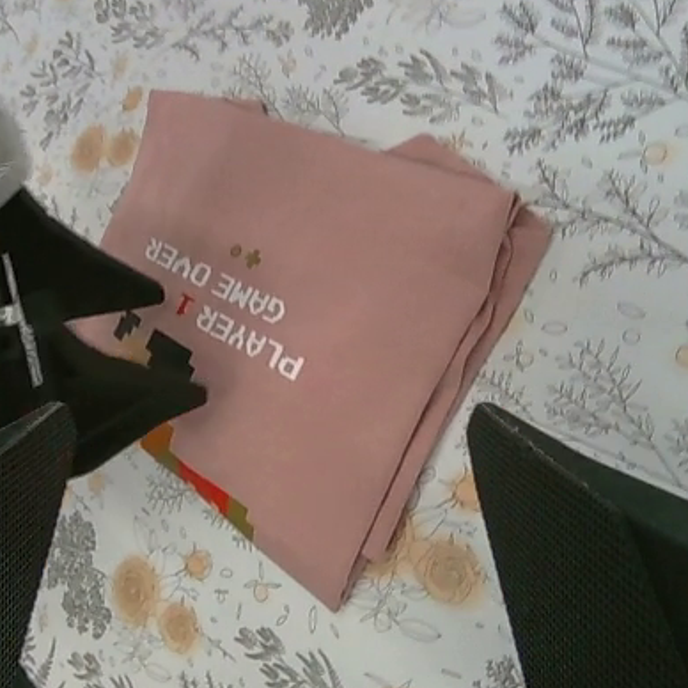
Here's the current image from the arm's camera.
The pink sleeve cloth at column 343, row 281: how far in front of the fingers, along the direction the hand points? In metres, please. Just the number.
0.172
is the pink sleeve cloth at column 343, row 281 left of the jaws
No.
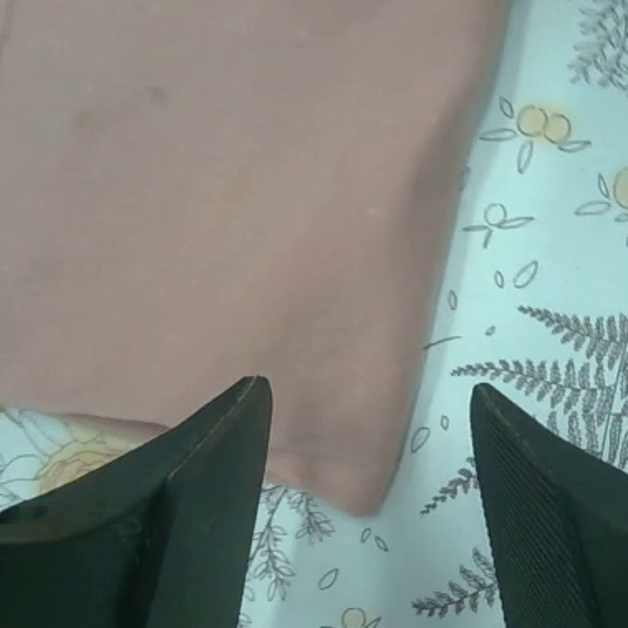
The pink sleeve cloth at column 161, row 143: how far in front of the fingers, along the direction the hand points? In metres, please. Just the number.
0.102
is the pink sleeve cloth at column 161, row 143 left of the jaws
Yes.
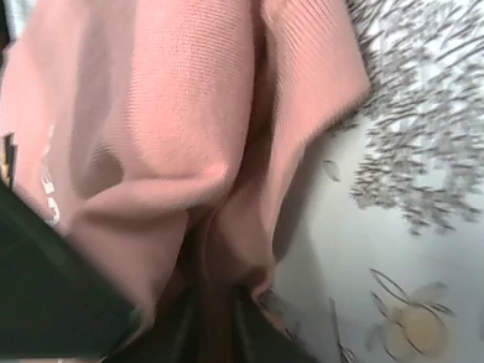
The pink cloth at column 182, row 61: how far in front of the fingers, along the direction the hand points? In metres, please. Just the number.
0.013
